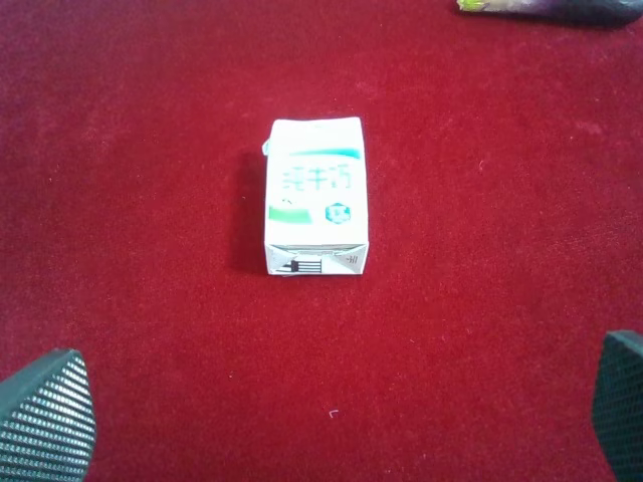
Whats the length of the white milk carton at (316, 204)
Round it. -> 11 cm.
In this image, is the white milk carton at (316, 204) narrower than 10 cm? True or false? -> True.
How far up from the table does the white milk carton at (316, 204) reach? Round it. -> 4 cm.
